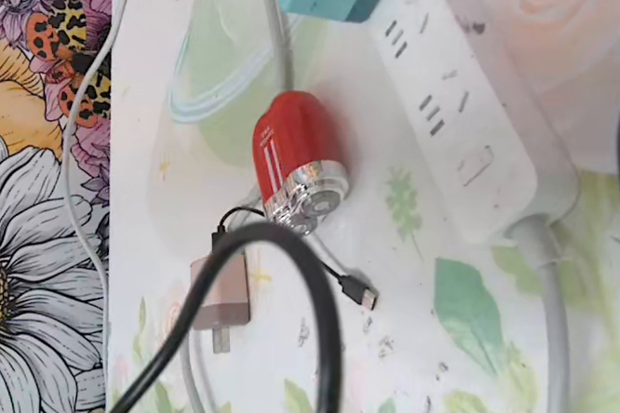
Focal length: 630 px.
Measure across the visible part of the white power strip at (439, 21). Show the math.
Real size ≈ 4.7 cm
Edges: (378, 50), (480, 3)
Size in pixels = √((480 - 378)² + (50 - 3)²) = 112 px
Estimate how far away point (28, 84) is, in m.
0.72
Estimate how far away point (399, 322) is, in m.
0.30
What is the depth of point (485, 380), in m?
0.26
